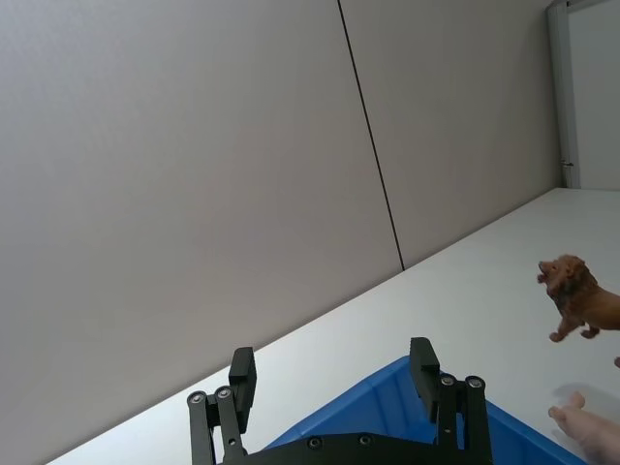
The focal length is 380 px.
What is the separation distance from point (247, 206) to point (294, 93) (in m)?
0.17

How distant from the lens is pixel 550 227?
2.157ft

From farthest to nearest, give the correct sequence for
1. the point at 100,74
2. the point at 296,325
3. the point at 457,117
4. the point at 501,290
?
1. the point at 457,117
2. the point at 296,325
3. the point at 501,290
4. the point at 100,74

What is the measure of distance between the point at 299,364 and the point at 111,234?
0.931ft

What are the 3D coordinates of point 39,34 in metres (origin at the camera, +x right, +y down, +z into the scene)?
(-0.286, -0.202, 0.397)

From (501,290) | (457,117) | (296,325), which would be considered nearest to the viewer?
(501,290)

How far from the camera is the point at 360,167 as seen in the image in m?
0.60

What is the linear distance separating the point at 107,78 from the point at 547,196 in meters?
0.82

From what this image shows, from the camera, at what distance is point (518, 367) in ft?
1.28

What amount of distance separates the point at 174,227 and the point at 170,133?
0.384ft

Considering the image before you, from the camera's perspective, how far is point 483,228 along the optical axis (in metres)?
0.73

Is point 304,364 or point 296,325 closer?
point 304,364

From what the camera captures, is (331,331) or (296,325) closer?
(331,331)

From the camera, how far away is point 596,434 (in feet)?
0.86

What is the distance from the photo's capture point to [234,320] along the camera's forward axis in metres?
0.54

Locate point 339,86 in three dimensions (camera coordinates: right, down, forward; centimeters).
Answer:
(4.1, -20.6, 56.1)

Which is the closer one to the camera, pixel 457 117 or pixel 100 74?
pixel 100 74

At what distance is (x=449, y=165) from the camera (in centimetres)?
67.8

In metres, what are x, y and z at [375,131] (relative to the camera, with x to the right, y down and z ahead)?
(0.100, -0.150, 0.599)

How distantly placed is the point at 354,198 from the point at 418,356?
1.467 ft

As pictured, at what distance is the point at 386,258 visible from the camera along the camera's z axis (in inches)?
25.50

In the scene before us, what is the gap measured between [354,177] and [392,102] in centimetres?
13.7

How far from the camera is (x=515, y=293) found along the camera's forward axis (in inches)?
20.11
